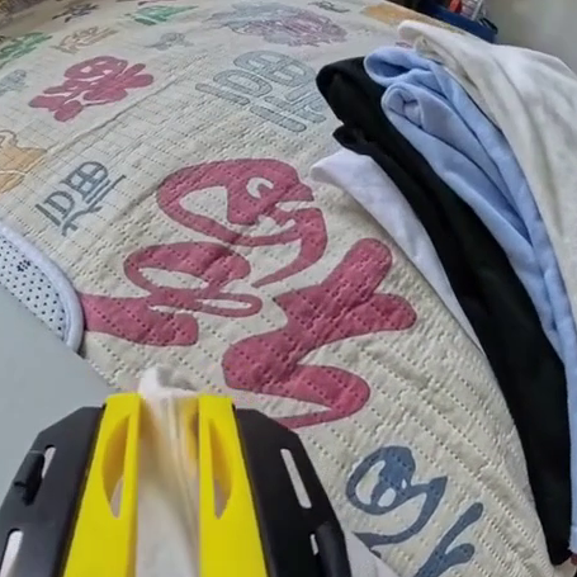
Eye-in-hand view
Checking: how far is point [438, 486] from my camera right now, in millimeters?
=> ~221 mm
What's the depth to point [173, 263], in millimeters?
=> ~266 mm
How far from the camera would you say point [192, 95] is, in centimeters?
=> ~38.4 cm
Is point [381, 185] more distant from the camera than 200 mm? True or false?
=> true
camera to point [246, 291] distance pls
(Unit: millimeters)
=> ~266 mm
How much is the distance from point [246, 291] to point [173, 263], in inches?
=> ~2.4 in
